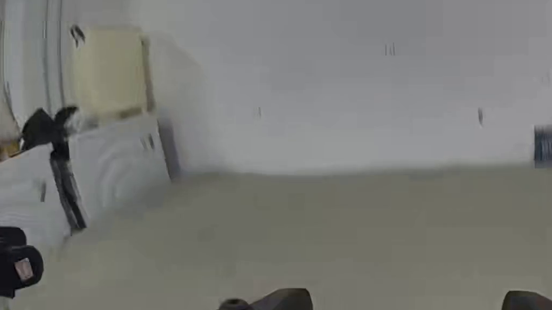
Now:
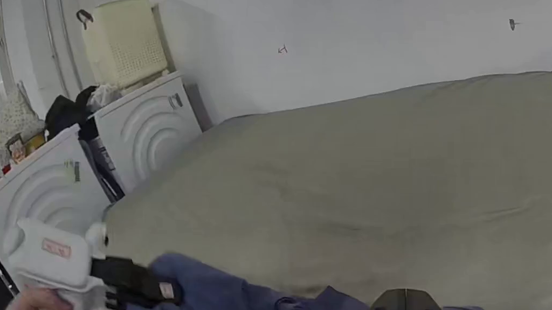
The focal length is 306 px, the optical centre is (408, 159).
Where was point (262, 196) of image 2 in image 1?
[210, 266]
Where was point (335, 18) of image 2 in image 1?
[310, 89]
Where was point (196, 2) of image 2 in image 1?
[184, 47]
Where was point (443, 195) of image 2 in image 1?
[377, 298]
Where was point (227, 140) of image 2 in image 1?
[191, 194]
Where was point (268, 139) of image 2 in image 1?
[228, 203]
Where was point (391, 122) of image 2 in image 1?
[346, 207]
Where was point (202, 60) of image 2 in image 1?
[181, 105]
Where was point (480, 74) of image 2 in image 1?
[444, 162]
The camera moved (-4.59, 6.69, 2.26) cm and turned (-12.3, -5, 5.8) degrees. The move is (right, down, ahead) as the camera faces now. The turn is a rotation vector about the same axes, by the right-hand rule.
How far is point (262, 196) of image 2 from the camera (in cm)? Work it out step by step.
Same point in image 1: (210, 266)
Lens distortion: too large to triangulate
Depth ≈ 59.4 cm
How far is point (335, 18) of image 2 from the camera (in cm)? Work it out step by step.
Same point in image 1: (310, 89)
Lens distortion: too large to triangulate
Depth ≈ 115.0 cm
